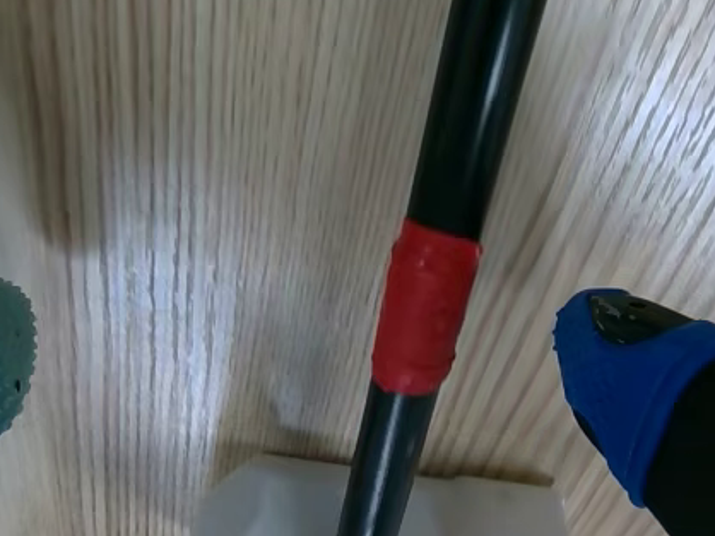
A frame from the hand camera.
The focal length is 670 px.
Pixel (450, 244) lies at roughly 9.2 centimetres from the camera.
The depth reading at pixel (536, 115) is 10.8 centimetres.
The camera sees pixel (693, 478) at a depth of 8.2 centimetres.
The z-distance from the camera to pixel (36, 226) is 12.3 centimetres.
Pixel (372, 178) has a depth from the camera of 11.6 centimetres.
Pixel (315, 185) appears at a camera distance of 11.7 centimetres.
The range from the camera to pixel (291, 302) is 13.1 centimetres.
